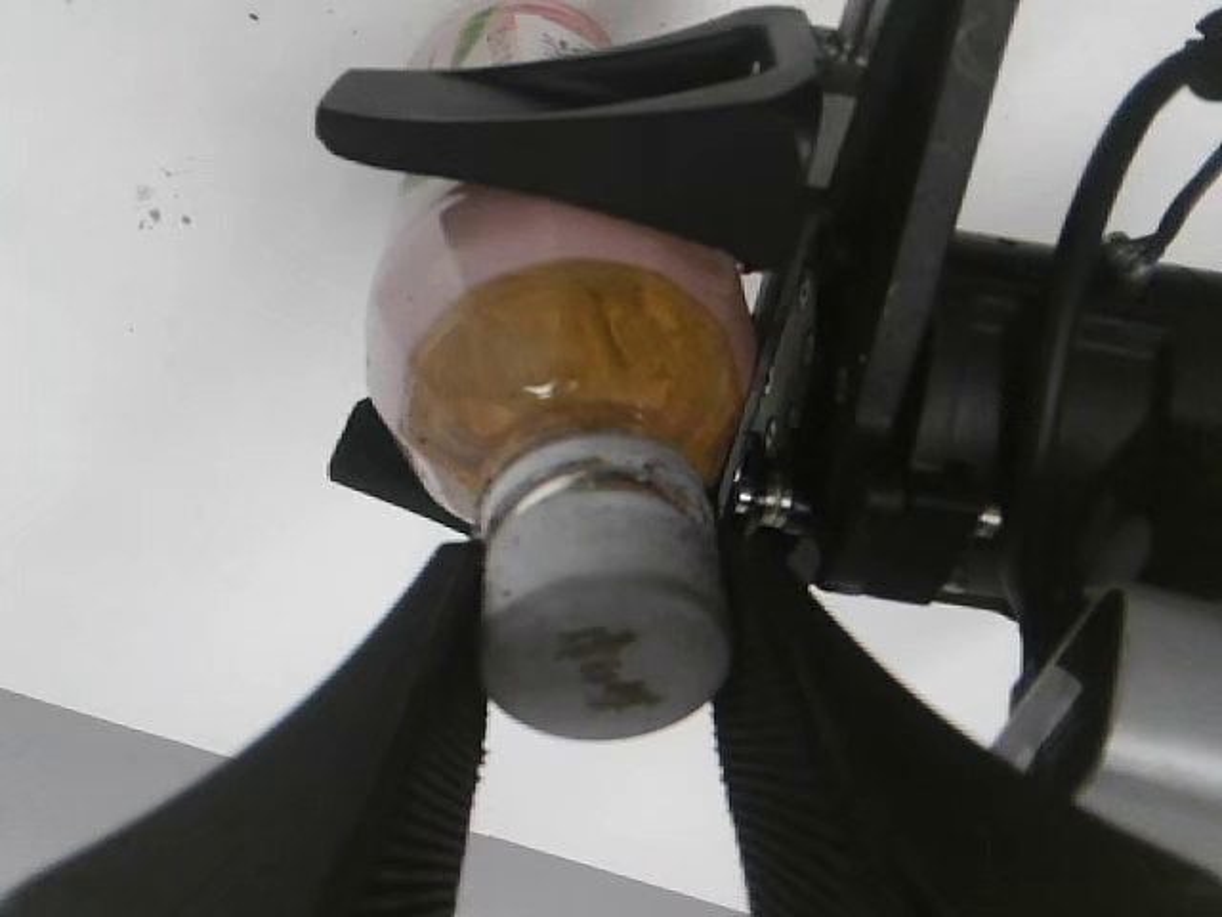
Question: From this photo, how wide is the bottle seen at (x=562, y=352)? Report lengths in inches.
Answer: Best guess: 1.8 inches.

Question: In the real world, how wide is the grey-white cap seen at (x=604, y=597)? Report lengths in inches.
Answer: Maybe 1.0 inches.

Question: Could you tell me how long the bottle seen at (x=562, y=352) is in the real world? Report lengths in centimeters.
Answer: I'd put the bottle seen at (x=562, y=352) at 6.9 centimeters.

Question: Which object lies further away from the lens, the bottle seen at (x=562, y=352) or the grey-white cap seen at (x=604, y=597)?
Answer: The bottle is deeper.

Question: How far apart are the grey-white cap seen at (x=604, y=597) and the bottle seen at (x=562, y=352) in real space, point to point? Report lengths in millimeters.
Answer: Roughly 37 millimeters.

